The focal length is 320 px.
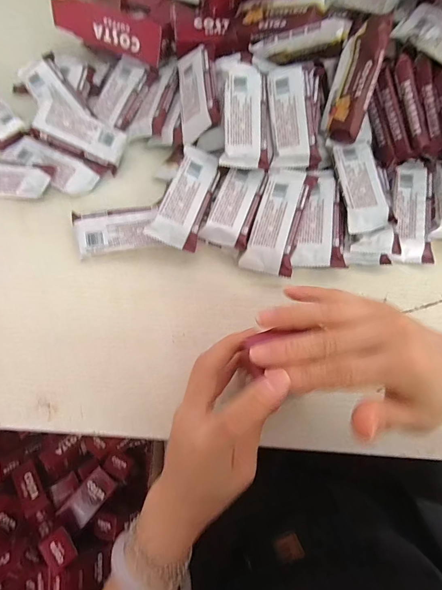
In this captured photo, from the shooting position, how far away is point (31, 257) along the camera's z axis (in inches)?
13.77

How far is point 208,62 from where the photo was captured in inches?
14.64

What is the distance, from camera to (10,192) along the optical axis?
34.4 centimetres

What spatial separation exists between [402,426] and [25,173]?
414 millimetres

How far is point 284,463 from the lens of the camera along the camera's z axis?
397 millimetres

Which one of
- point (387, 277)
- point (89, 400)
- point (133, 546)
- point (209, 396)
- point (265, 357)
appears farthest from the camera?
point (387, 277)

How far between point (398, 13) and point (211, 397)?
426mm

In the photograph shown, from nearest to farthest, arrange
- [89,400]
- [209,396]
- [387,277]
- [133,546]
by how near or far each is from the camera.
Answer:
[209,396]
[133,546]
[89,400]
[387,277]

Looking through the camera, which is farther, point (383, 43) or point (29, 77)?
point (29, 77)

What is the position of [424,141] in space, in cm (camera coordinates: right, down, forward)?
(21.5, -16.1, 34.1)

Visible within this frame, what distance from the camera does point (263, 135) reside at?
13.58 inches

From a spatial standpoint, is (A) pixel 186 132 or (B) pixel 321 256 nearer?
(B) pixel 321 256

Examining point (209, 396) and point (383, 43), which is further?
point (383, 43)

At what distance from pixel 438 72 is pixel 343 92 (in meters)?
0.088

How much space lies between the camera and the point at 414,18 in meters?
0.316

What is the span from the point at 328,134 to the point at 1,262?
0.388 meters

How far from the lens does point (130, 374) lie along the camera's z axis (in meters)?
0.317

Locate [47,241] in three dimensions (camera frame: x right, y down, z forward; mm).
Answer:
(-191, -59, 355)

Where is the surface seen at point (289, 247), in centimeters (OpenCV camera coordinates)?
(6.9, -4.8, 32.7)

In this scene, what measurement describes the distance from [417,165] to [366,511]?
397 millimetres

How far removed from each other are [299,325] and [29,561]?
2.298 feet

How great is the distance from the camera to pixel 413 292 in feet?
1.144

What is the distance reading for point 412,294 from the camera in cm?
34.8
